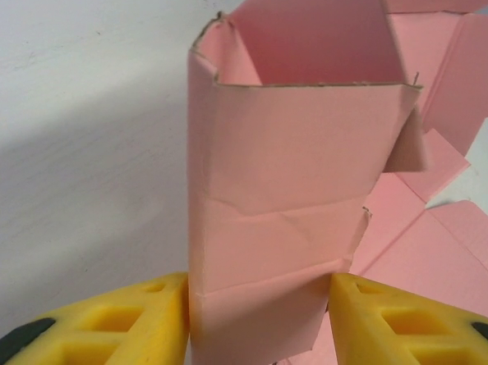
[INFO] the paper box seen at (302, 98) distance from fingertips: 6 centimeters
